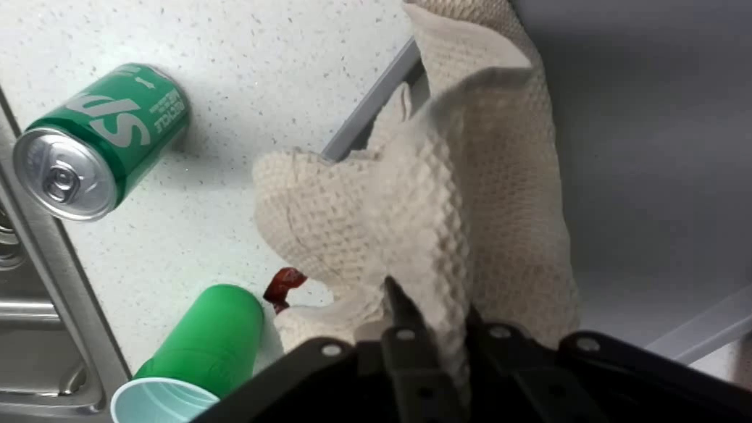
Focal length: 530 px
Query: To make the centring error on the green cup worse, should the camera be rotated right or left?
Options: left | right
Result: right
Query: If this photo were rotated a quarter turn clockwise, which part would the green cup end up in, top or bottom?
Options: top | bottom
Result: top
